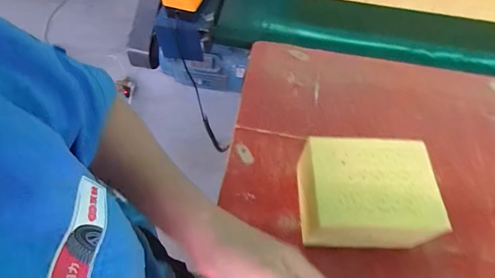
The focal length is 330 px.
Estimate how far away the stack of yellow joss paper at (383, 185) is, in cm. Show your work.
Opposite edges: (297, 191), (440, 191)
True size ≈ 19.8 cm
Size in the image = 440 - 297 = 143 px
Depth = focal length * true size / size in the image = 330 * 19.8 / 143 = 45.7 cm
